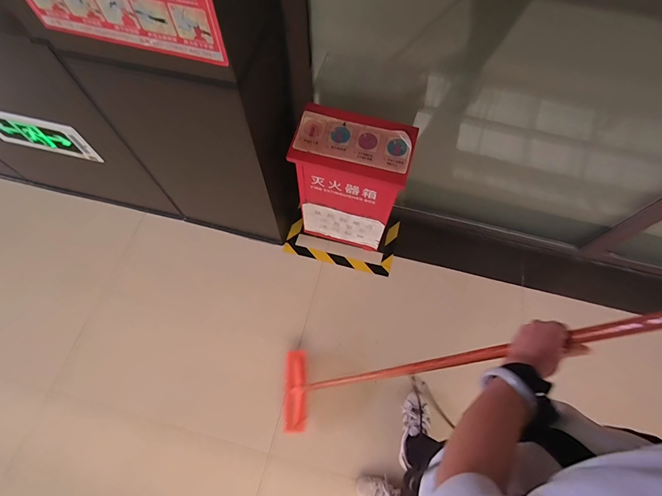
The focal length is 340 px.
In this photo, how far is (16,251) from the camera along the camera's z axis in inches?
74.93

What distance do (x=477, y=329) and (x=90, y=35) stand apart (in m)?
1.441

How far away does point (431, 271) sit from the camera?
1404mm

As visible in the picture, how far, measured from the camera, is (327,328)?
135.2 centimetres

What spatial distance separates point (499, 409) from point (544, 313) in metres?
1.140

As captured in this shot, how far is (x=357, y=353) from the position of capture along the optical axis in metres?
1.312

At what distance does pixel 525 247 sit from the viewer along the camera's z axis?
1.467m

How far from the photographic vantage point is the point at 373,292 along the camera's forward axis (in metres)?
1.396

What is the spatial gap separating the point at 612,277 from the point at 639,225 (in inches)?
14.29

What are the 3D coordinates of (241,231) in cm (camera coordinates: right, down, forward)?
(-38.3, -7.2, 147.9)

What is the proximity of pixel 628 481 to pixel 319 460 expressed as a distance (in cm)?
118.6

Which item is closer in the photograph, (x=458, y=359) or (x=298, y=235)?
(x=458, y=359)

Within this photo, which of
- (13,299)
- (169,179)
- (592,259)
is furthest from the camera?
(13,299)

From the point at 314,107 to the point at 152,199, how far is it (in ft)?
2.708

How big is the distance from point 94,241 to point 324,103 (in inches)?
65.22

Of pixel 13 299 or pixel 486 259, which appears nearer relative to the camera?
pixel 486 259

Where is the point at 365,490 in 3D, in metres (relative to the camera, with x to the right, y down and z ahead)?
(0.107, 0.746, 1.059)

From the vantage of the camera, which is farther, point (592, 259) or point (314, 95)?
point (592, 259)

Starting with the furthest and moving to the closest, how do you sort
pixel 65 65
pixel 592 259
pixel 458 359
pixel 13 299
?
pixel 13 299, pixel 592 259, pixel 65 65, pixel 458 359

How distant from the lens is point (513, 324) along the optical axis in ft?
4.356

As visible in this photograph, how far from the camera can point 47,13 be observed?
676mm

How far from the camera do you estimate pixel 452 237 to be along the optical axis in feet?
4.906

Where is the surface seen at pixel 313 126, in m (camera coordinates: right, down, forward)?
(-0.052, -0.354, 1.003)
